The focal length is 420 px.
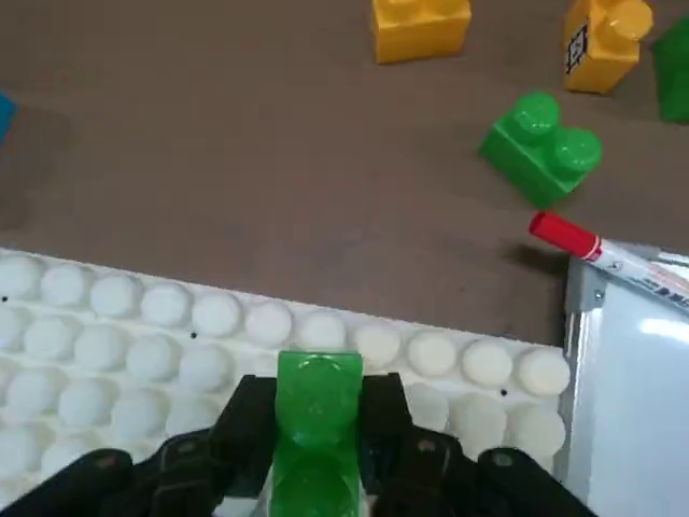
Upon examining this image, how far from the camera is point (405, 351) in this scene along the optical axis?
9.30 inches

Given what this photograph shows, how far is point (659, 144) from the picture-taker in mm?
292

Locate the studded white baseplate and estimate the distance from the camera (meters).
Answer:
[130,335], 0.249 meters

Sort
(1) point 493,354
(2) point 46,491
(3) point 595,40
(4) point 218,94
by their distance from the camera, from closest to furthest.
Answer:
(2) point 46,491, (1) point 493,354, (3) point 595,40, (4) point 218,94

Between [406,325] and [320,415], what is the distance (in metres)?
0.131

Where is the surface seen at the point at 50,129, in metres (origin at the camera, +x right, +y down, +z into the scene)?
(-0.220, -0.099, 0.305)

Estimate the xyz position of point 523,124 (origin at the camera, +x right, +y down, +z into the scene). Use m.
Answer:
(0.102, -0.081, 0.241)

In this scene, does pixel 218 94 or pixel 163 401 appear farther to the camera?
pixel 218 94

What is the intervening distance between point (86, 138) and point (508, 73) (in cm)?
31.4

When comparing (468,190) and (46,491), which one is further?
(468,190)

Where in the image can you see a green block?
(318, 414)

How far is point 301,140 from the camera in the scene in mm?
299

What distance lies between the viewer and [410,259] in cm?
28.1

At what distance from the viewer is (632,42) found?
10.03 inches

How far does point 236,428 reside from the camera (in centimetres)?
10.9

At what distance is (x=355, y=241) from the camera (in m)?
0.284

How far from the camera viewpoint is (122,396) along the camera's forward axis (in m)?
0.233

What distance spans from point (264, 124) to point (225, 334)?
155mm

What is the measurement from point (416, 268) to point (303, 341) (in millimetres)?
92
